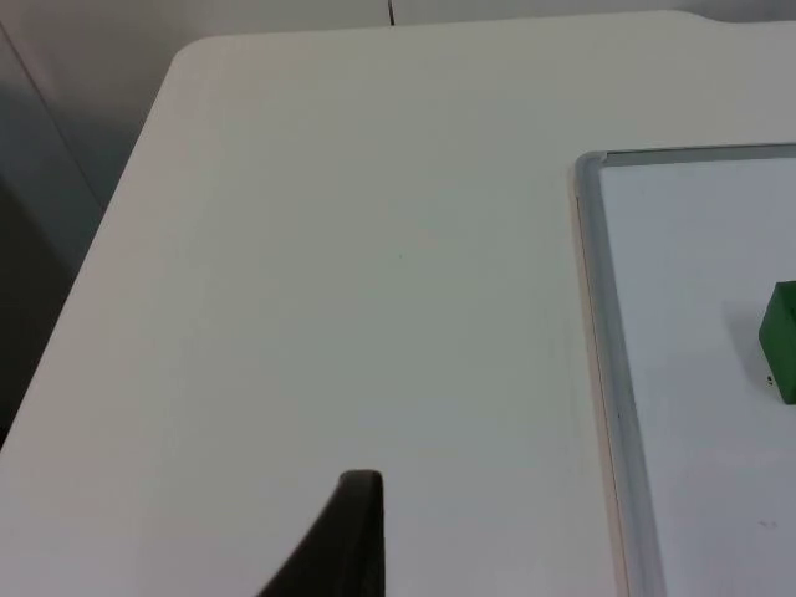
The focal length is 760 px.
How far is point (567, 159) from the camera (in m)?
0.577
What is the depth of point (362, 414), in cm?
44.7
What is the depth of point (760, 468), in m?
0.406
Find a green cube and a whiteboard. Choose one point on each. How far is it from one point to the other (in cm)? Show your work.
Green cube: at (777, 328), depth ≈ 42.5 cm
Whiteboard: at (689, 236), depth ≈ 51.5 cm
Difference across the image ≈ 6.2 cm
Depth difference = 51.5 − 42.5 = 9.0 cm
Total distance = √(difference across the image² + depth difference²) = √(6.2² + 9.0²) = 10.9 cm
